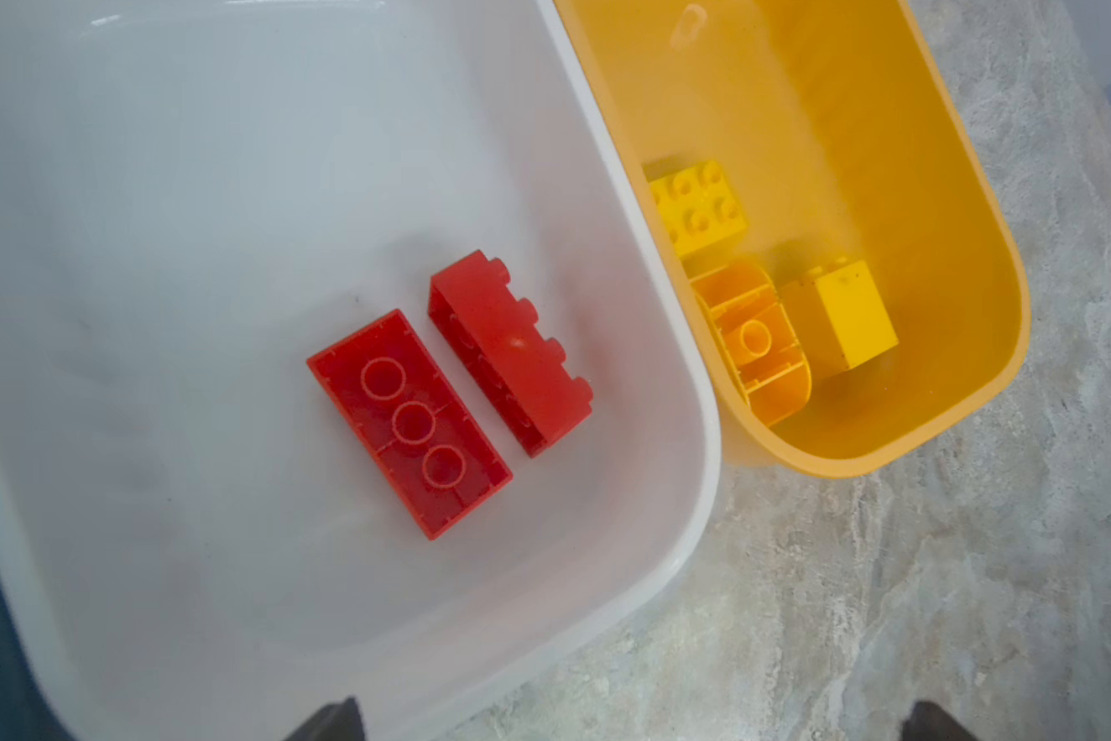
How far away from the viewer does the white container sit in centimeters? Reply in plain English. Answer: The distance between the lens and the white container is 19.3 cm.
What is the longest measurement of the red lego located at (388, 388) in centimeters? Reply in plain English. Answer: The span of the red lego located at (388, 388) along its longest direction is 6.4 cm.
